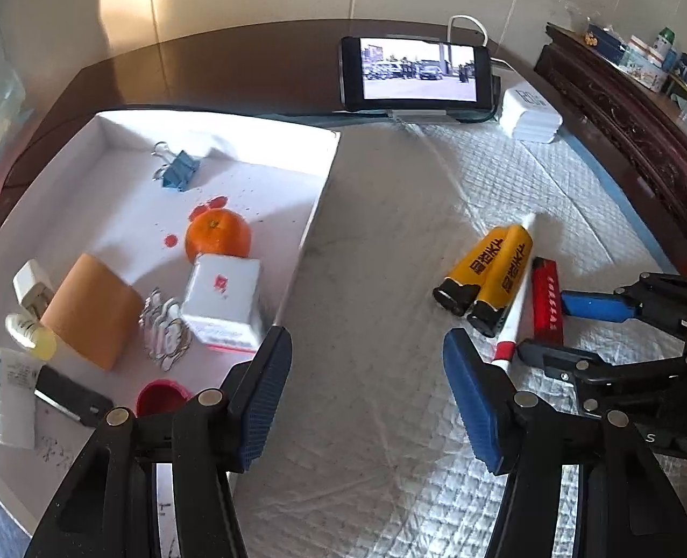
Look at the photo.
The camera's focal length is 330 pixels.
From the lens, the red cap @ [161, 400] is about 4.7 inches away.
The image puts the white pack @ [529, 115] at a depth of 10.8 inches.
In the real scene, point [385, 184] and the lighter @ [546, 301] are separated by 5.7 inches, point to point.
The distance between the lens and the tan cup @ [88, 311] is 5.1 inches.
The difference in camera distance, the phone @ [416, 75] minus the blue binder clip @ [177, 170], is 1.6 inches.
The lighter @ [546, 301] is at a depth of 7.2 inches.
